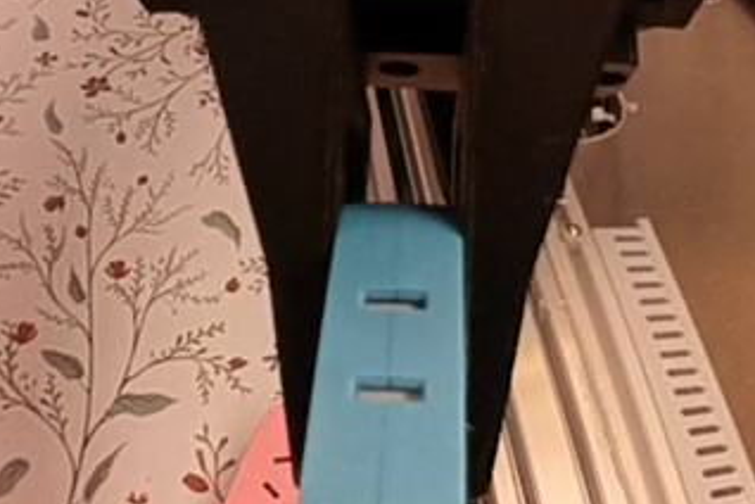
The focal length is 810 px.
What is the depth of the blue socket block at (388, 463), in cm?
7.9
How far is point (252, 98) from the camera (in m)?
0.103
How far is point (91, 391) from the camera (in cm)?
32.7
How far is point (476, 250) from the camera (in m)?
0.102
